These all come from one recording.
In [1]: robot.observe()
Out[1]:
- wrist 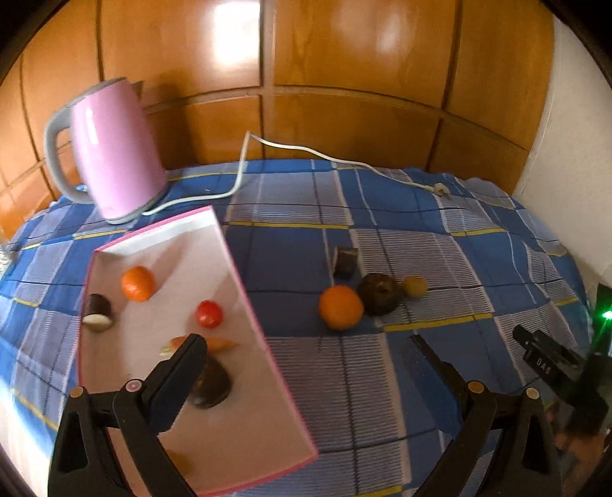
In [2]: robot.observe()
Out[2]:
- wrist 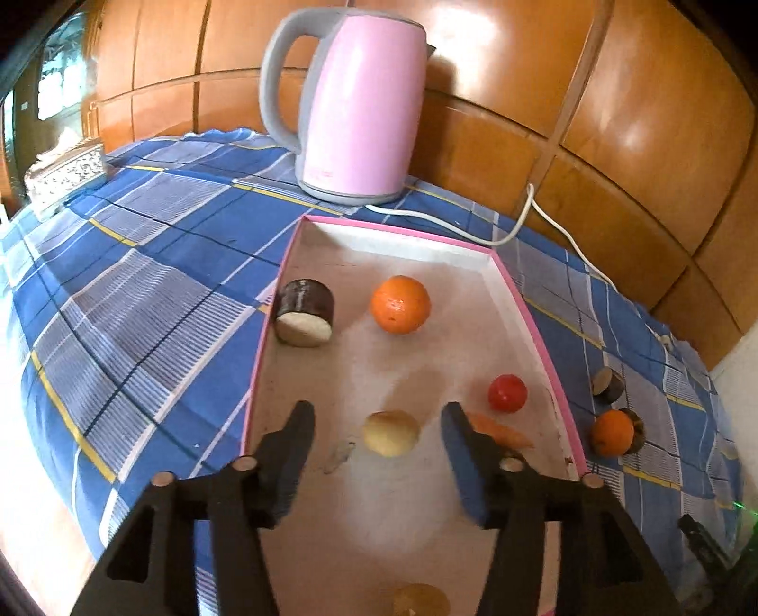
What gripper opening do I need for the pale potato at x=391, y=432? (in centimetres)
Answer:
2.8
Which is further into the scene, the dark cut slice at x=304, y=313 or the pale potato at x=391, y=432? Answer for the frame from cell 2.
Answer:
dark cut slice
